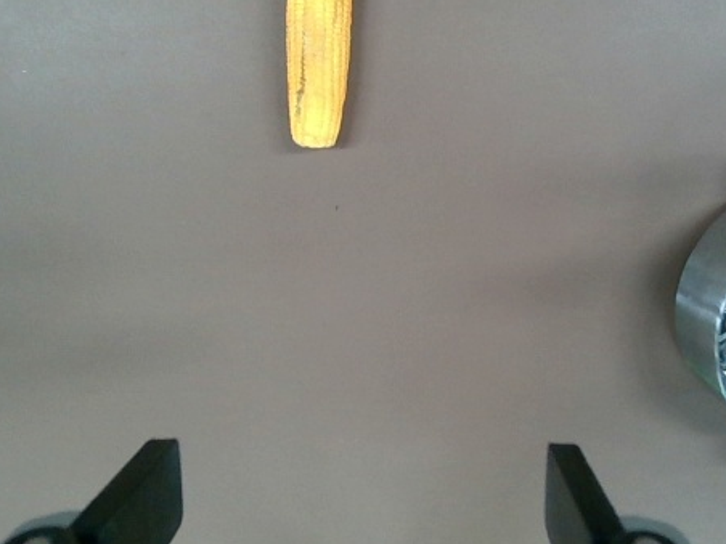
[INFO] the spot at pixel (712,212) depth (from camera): 0.53 m
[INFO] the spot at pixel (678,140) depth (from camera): 0.51 m
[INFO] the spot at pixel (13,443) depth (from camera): 0.63 m
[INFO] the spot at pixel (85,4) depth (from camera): 0.50 m
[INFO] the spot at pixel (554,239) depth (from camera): 0.55 m
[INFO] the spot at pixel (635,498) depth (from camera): 0.63 m
